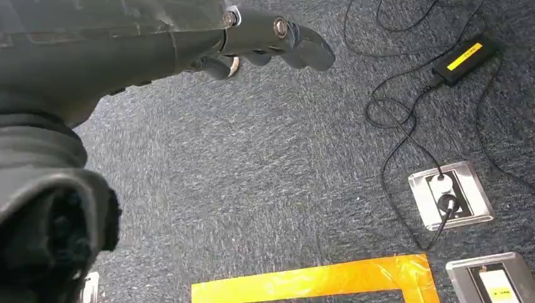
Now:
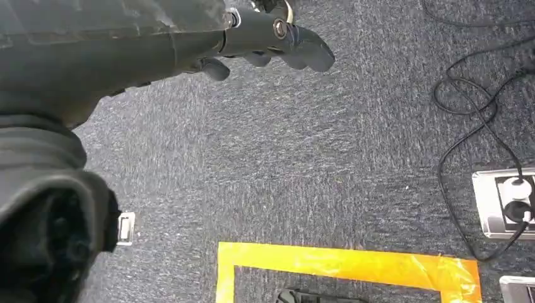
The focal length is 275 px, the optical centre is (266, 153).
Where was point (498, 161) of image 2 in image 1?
[425, 163]
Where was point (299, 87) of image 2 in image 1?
[252, 122]
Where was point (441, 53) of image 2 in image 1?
[366, 80]
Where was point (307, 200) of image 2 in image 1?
[272, 226]
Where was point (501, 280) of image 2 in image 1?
[447, 267]
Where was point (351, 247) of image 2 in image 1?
[319, 263]
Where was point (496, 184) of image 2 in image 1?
[427, 183]
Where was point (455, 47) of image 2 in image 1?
[376, 73]
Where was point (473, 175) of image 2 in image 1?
[409, 178]
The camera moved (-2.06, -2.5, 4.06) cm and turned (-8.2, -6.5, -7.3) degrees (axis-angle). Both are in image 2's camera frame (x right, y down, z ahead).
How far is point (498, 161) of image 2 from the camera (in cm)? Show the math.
In image 1: (425, 163)
Lens distortion: small
Corrected for the turn = (425, 163) rotated by (8.2, 6.5, 7.3) degrees = (469, 147)
Shift in x = 469 − 498 = -29 px
Pixels from centre = 469 − 266 = 203 px
Depth = (focal length × move right − pixels from centre × move ahead) ÷ shift = (275 × (-2.06) − 203 × 4.06) ÷ (-29) = (-566.5 − 824.18) ÷ (-29) = -1390.68 ÷ (-29) = 48.0 cm
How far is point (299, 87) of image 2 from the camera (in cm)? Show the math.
In image 1: (252, 122)
Lens distortion: small
Corrected for the turn = (252, 122) rotated by (8.2, 6.5, 7.3) degrees = (290, 82)
Shift in x = 290 − 299 = -9 px, too small to triangulate
Depth ≈ 73.9 cm
